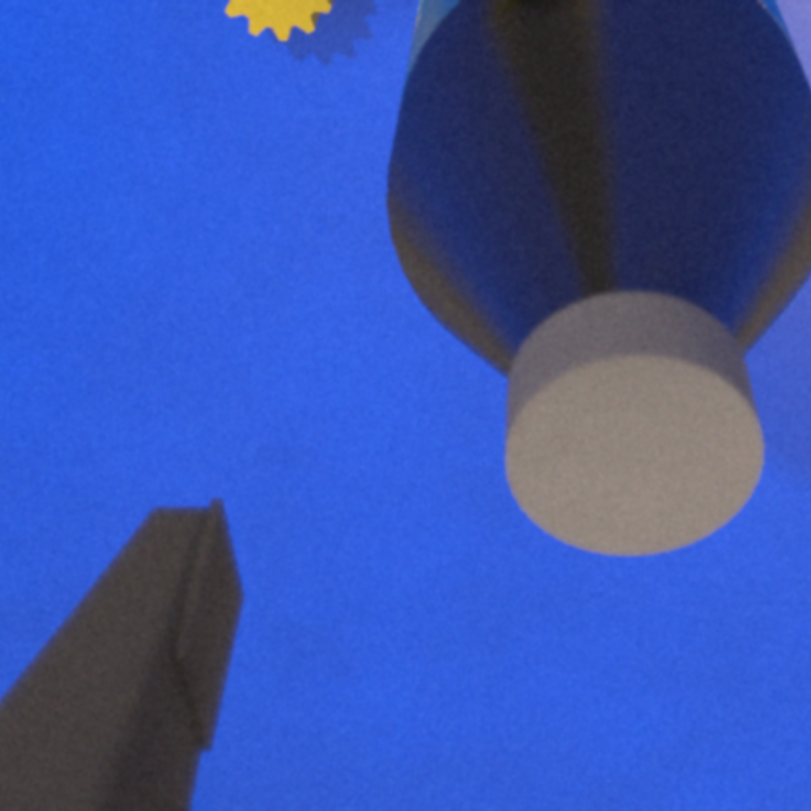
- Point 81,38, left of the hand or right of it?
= left
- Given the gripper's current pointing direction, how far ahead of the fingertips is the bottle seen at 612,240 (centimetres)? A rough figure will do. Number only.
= 5
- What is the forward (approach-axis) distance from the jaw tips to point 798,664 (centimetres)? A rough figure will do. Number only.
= 21
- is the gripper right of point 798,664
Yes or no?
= no
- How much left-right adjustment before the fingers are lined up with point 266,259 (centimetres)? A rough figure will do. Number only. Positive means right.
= -8
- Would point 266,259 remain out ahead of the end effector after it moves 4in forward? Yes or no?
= yes
